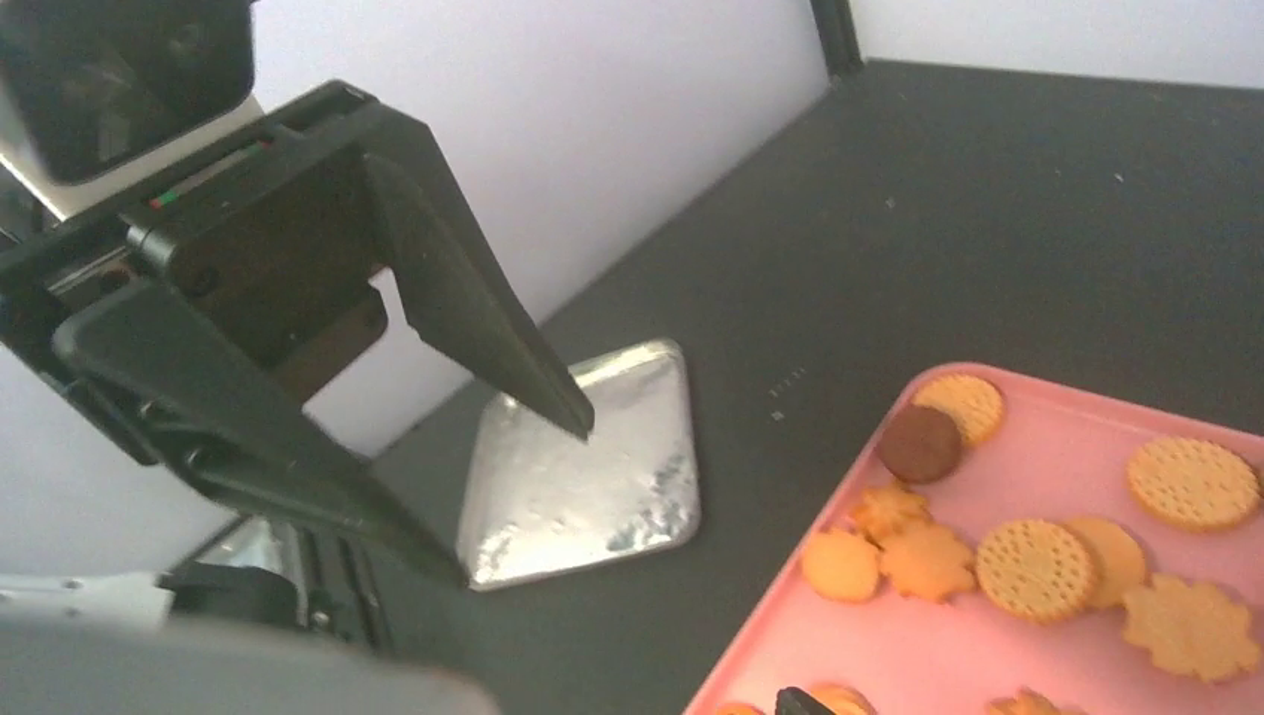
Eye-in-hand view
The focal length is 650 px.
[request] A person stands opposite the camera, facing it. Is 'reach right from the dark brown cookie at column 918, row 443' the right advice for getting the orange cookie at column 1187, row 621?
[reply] no
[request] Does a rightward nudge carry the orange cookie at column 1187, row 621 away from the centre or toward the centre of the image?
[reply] away from the centre
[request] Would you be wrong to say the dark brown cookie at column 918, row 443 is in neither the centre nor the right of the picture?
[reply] yes
